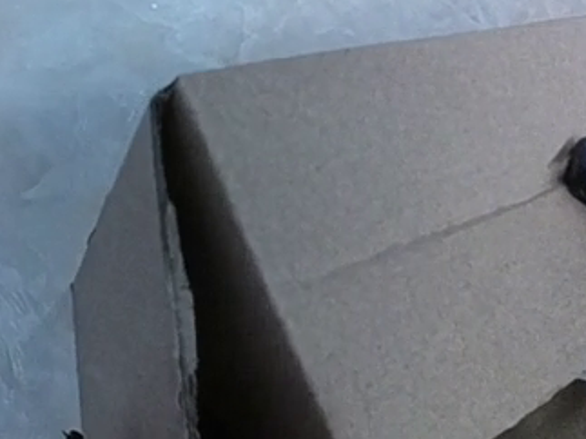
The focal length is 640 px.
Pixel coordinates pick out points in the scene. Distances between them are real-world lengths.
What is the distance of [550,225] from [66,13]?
164 millimetres

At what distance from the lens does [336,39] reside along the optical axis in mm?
232

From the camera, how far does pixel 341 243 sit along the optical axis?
0.253ft

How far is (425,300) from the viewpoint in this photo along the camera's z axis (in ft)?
0.25

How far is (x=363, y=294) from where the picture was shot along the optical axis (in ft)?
0.24

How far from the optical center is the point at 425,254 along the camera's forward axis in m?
0.08

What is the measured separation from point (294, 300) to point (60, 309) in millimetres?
108

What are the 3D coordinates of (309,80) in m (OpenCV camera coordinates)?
(0.002, -0.019, 0.088)

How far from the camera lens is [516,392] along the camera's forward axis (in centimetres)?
7.2

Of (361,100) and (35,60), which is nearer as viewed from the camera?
(361,100)

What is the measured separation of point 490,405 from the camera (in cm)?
7.1

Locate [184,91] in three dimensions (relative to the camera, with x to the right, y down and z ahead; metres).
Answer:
(-0.014, -0.016, 0.080)

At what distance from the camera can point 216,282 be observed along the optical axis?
0.260 feet

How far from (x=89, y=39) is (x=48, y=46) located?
14 millimetres

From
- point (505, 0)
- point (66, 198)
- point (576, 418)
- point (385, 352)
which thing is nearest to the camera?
point (385, 352)

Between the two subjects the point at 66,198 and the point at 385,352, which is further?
the point at 66,198

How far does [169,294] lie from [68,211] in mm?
103

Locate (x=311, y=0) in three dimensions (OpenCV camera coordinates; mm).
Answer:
(8, -83, 235)

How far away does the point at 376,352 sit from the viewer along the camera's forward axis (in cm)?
7.1

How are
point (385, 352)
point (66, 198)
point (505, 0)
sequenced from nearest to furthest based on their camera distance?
1. point (385, 352)
2. point (66, 198)
3. point (505, 0)

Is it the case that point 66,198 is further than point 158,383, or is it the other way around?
point 66,198

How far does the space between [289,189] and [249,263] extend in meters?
0.01

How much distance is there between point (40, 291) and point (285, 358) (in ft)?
0.36
